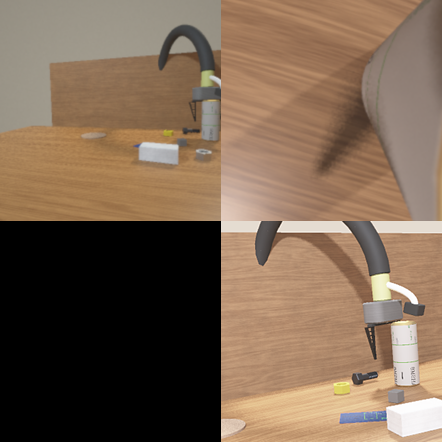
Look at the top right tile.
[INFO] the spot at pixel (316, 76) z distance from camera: 14.5cm
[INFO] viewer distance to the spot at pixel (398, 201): 14.9cm
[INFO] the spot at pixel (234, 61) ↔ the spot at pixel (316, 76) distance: 4.1cm
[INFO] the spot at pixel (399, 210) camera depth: 14.9cm
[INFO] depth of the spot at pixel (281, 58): 14.5cm
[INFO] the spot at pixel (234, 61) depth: 14.7cm
